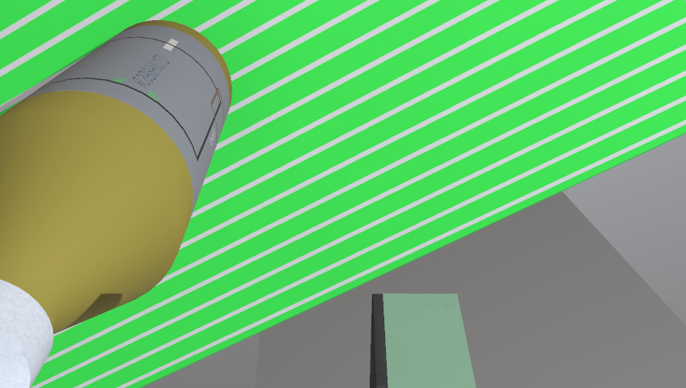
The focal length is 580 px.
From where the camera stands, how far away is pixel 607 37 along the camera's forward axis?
0.32 m

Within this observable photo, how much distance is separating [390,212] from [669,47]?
0.18 metres

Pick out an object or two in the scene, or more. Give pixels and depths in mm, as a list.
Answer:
- bottle (102, 183): 158 mm

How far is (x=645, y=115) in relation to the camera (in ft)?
1.11

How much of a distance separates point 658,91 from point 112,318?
36.3 cm

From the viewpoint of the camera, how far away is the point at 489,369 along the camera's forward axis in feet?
2.34

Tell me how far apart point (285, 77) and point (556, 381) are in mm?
516

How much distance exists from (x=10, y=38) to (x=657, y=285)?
4.980 ft

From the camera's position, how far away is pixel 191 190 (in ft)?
0.65

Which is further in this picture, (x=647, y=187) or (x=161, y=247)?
(x=647, y=187)

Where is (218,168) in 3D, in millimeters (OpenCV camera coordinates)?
(-72, -15, 336)

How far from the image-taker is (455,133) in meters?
0.34

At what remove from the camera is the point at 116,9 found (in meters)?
0.29

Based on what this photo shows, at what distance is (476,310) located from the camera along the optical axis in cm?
80.8

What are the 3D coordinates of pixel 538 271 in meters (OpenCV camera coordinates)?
(0.274, 0.108, 0.813)

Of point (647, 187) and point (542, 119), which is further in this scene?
point (647, 187)

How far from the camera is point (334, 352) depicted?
0.88 metres

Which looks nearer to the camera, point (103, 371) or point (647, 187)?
point (103, 371)
